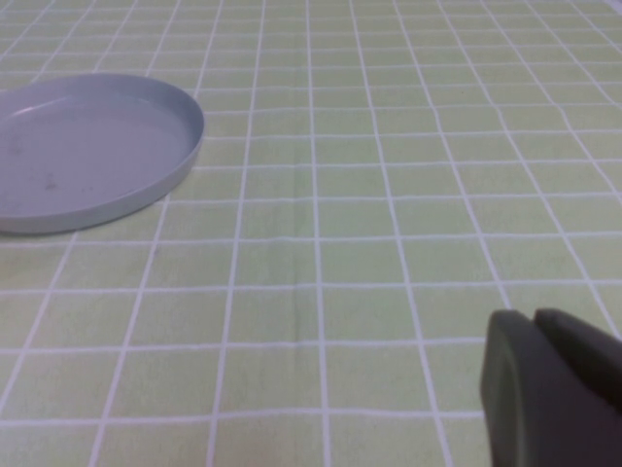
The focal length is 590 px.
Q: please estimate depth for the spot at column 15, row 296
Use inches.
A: roughly 13.4 inches
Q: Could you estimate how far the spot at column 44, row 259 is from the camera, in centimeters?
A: roughly 36.4 centimeters
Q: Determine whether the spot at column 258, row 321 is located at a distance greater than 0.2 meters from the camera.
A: yep
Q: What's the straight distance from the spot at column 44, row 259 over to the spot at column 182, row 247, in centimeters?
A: roughly 8.3 centimeters
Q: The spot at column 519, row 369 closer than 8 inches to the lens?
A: yep
